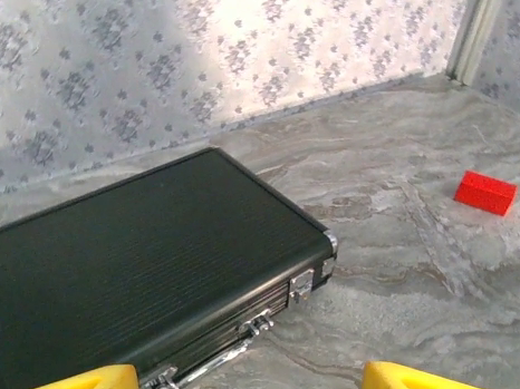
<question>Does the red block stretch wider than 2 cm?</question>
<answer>yes</answer>
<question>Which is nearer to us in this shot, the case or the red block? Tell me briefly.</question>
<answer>Between the case and the red block, the lens is nearest to the case.</answer>
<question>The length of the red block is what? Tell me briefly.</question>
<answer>The longest visible dimension of the red block is 6.1 cm.</answer>
